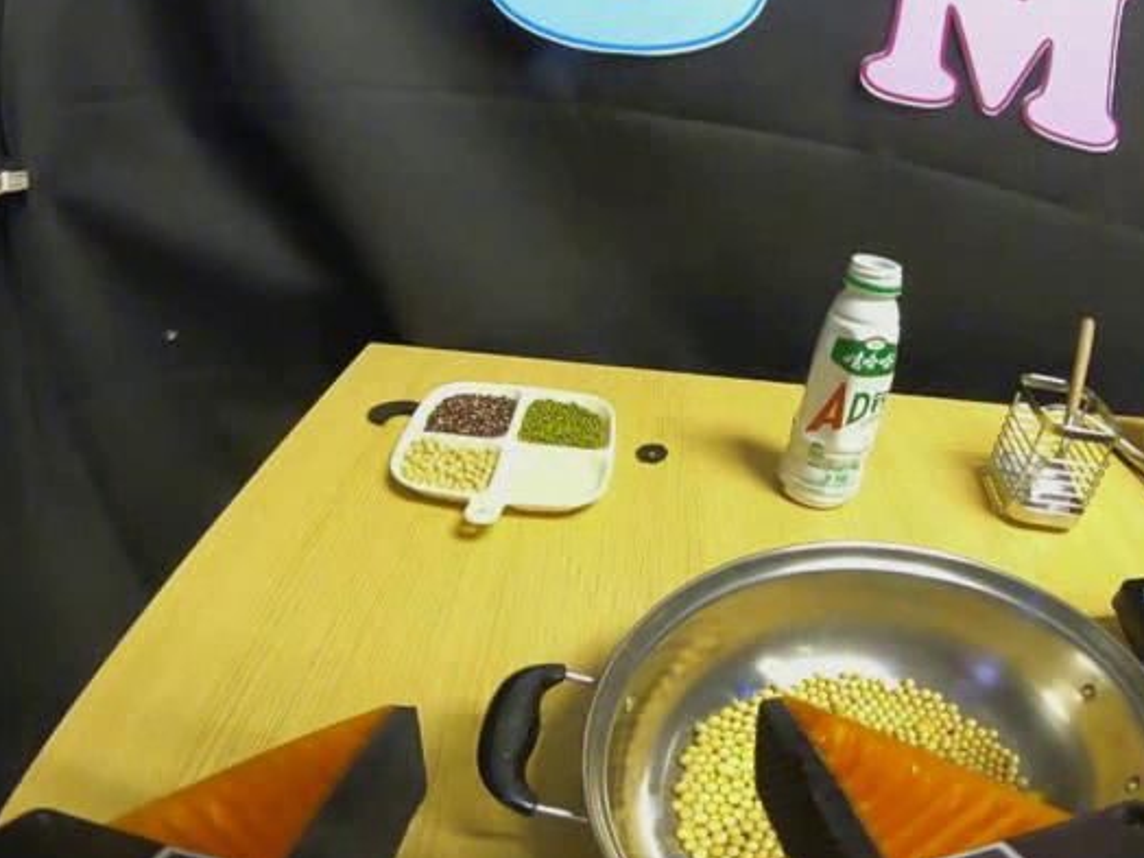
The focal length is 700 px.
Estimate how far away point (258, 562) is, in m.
0.398
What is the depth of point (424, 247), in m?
0.687
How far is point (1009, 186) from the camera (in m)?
0.649
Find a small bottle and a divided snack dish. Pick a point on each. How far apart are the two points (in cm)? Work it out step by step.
Small bottle: pixel (856, 346), depth ≈ 44.6 cm
Divided snack dish: pixel (459, 461), depth ≈ 50.0 cm
Offset in the image plane ≈ 29.0 cm
Depth offset = 50.0 - 44.6 = 5.4 cm
Distance = √(offset in the image plane² + depth offset²) = √(29.0² + 5.4²) = 29.5 cm
